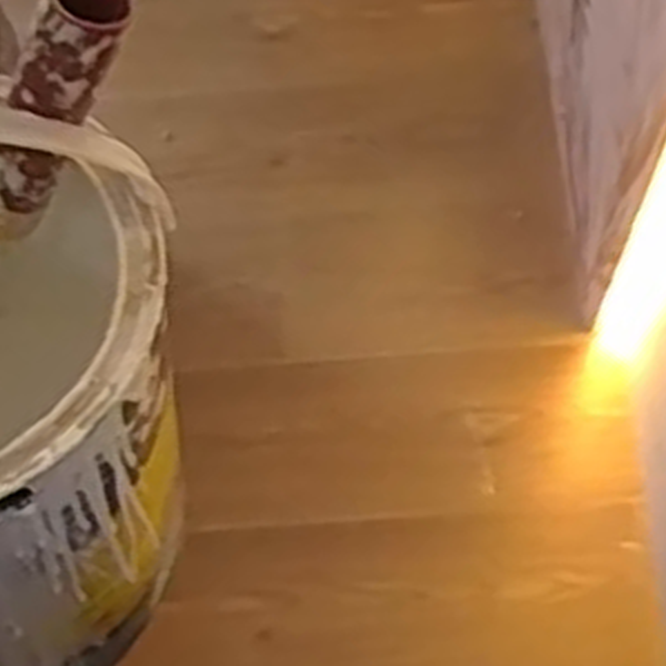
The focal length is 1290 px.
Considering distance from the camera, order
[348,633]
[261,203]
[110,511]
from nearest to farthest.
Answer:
[110,511] → [348,633] → [261,203]

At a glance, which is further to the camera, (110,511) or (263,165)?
(263,165)

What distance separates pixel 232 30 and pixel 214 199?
1.020ft

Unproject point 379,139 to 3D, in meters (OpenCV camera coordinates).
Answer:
(0.064, -0.264, 1.748)

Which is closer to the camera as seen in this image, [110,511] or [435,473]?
[110,511]

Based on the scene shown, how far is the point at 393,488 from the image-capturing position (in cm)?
154.3

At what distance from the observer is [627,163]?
1.349 m

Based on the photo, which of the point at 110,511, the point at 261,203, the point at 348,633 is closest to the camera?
the point at 110,511

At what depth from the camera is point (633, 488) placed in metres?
1.601

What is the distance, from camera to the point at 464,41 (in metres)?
1.806

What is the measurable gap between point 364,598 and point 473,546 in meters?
0.145

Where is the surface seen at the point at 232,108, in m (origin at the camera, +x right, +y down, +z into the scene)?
(-0.136, -0.306, 1.748)

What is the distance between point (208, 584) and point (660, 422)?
541mm

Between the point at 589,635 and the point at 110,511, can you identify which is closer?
the point at 110,511

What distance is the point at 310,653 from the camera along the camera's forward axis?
4.798 ft

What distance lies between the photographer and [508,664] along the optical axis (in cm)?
147.3

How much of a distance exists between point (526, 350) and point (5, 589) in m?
1.261

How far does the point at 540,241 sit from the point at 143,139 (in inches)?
21.22

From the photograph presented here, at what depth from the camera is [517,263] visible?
1642 mm

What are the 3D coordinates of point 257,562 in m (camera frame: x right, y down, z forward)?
(-0.086, 0.260, 1.488)

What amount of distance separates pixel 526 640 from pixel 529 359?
346 millimetres

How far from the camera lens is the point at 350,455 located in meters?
1.555

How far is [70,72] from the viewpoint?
0.362m
